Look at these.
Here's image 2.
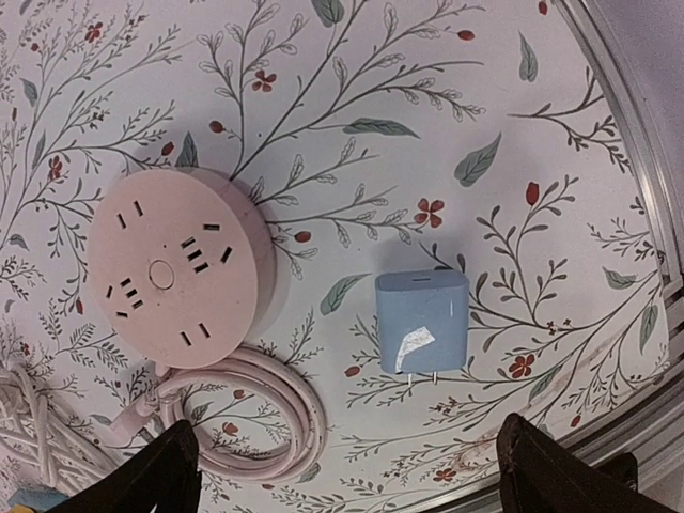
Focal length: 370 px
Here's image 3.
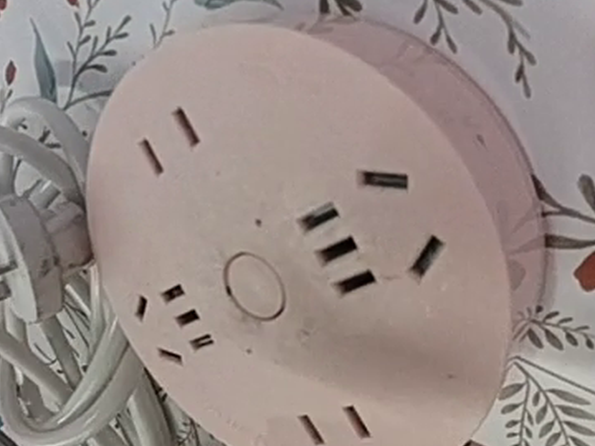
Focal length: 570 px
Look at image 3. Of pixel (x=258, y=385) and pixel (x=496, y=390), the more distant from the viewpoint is pixel (x=258, y=385).
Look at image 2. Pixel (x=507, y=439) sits 9 cm from the camera.
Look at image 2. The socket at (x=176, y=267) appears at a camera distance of 16 cm.
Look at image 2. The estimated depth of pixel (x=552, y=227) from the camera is 17 cm.
